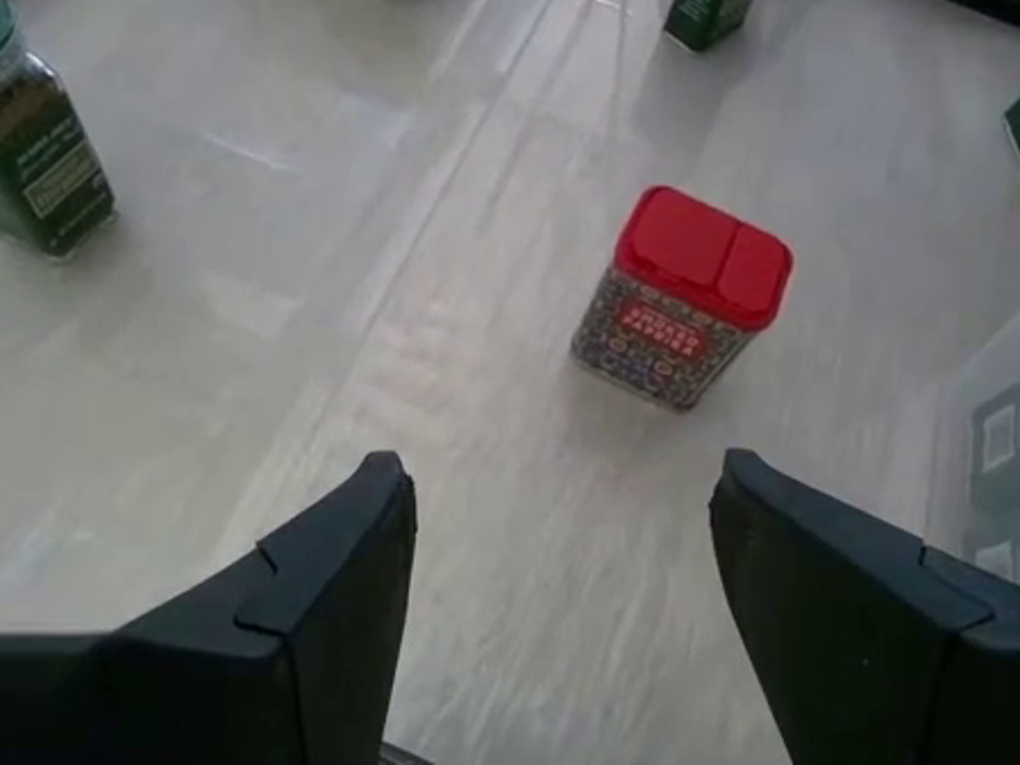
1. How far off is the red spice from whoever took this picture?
0.286 m
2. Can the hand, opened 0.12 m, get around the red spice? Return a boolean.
True
